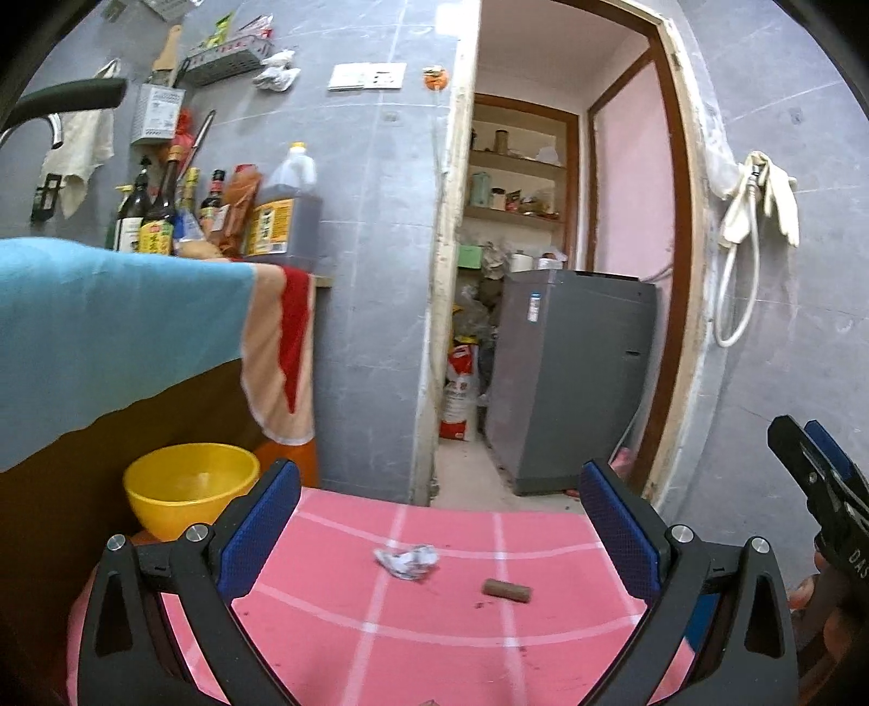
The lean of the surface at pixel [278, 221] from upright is 2°.
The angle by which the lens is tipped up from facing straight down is 80°.
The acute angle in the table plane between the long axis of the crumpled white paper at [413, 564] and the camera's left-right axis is 1°.
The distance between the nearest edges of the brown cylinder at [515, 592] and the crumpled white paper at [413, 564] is 4.5cm.
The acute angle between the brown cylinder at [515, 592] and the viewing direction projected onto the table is 70°.
